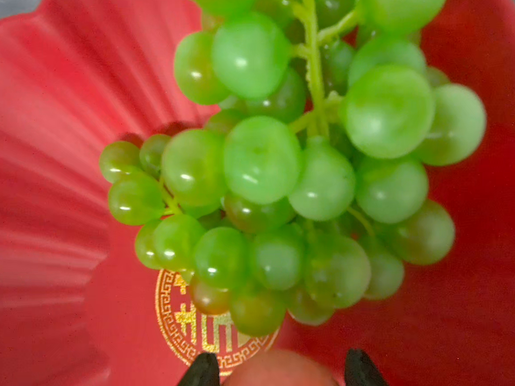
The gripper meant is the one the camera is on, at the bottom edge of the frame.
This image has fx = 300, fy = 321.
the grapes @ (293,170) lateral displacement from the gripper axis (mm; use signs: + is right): +2
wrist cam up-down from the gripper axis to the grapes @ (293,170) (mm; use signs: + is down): -63
